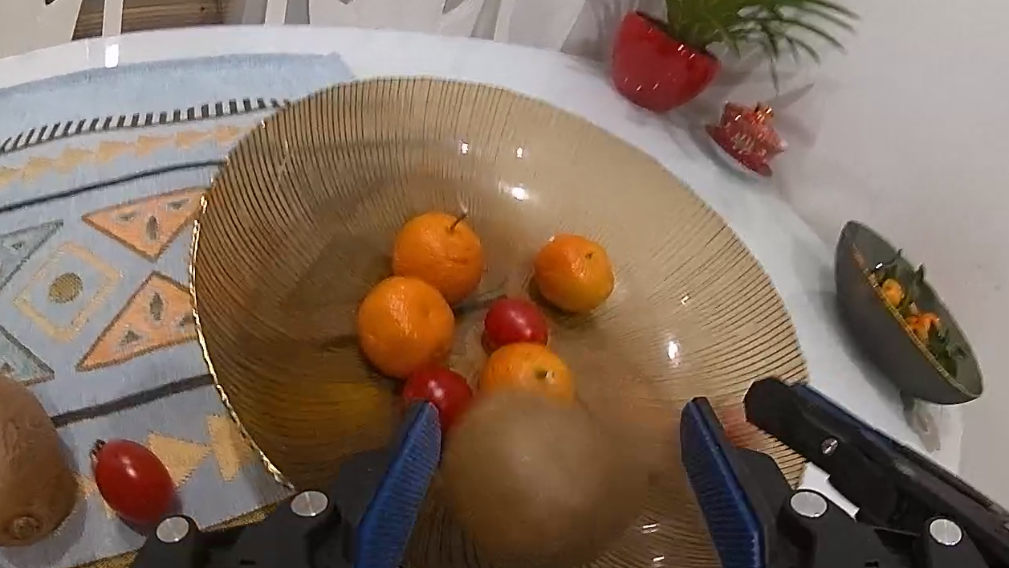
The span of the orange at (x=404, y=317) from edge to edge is four centimetres.
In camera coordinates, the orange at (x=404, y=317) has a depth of nineteen centimetres.
